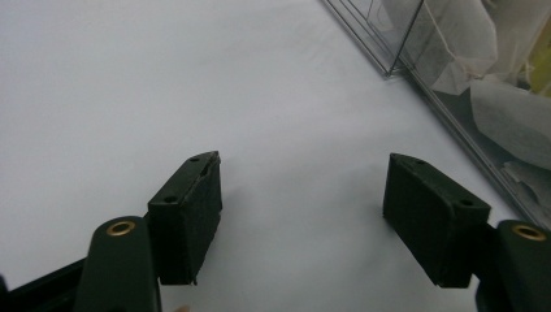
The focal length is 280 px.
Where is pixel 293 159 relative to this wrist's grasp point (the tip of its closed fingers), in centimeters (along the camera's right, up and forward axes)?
(-0.2, 0.6, 0.6)

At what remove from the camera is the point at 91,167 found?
0.387 ft

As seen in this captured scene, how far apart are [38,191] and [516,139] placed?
0.18 meters

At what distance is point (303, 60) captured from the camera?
0.15 m

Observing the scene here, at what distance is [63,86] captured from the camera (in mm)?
141

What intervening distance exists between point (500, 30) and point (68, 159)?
0.17 metres

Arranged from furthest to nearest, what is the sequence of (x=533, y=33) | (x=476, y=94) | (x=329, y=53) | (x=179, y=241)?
(x=329, y=53)
(x=476, y=94)
(x=533, y=33)
(x=179, y=241)

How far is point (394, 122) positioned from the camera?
0.423 feet

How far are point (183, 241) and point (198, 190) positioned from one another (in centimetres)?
1.3

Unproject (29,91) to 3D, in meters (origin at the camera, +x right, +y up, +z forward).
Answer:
(-0.122, 0.032, 0.139)

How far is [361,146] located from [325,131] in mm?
17

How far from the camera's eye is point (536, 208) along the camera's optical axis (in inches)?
4.06

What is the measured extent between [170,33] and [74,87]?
0.06m

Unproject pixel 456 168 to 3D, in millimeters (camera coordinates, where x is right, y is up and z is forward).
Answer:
(76, -5, 117)

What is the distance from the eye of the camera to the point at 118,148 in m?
0.12

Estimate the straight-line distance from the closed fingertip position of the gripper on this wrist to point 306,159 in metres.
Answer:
0.009

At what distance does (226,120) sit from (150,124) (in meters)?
0.04

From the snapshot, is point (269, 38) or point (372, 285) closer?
point (372, 285)

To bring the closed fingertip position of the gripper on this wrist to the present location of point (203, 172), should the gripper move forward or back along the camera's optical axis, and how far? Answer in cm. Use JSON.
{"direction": "back", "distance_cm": 3.4}

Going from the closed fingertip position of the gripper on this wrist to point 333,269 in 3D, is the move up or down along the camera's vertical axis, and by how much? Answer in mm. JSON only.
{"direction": "down", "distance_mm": 32}

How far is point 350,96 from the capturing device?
0.450 ft

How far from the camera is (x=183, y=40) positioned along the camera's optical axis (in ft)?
0.52

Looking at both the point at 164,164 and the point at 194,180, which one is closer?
the point at 194,180

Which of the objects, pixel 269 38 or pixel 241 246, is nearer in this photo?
pixel 241 246

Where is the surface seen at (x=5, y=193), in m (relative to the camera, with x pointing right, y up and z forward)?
(-0.108, -0.015, 0.112)

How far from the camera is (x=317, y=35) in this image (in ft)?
0.53

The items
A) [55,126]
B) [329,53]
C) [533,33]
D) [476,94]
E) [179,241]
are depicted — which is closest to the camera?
[179,241]
